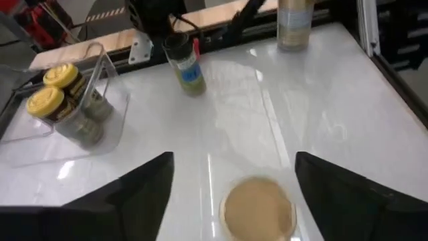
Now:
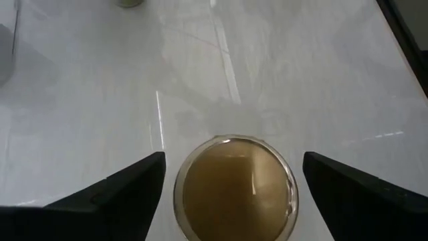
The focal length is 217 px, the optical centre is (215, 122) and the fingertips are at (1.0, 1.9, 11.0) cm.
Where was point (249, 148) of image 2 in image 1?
[264, 183]
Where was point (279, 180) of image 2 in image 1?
[281, 203]
